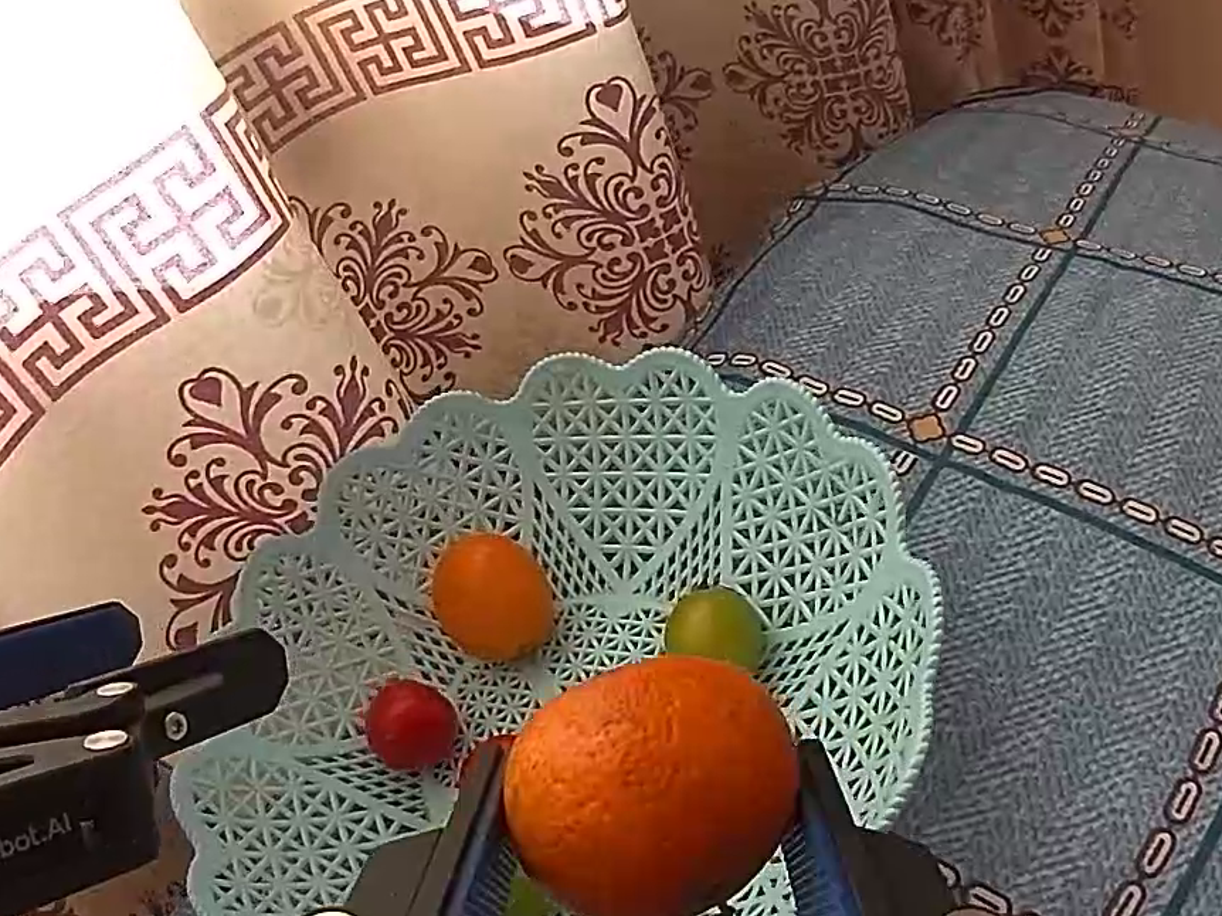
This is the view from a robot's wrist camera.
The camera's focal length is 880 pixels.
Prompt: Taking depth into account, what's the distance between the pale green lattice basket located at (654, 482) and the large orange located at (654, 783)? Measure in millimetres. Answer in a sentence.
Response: The Euclidean distance from the pale green lattice basket located at (654, 482) to the large orange located at (654, 783) measures 194 mm.

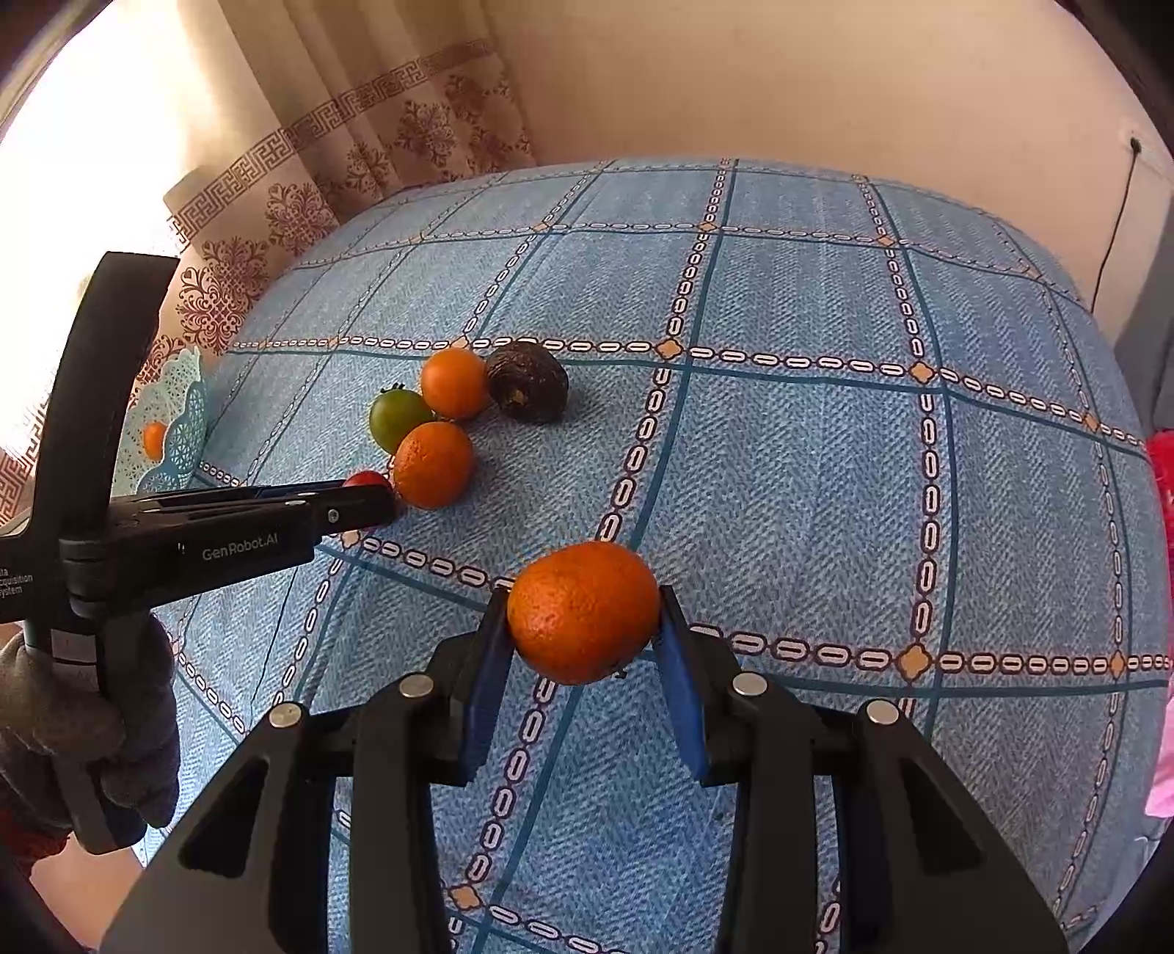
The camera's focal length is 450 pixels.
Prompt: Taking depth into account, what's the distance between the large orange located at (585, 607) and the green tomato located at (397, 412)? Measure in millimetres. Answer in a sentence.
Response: The Euclidean distance from the large orange located at (585, 607) to the green tomato located at (397, 412) measures 154 mm.

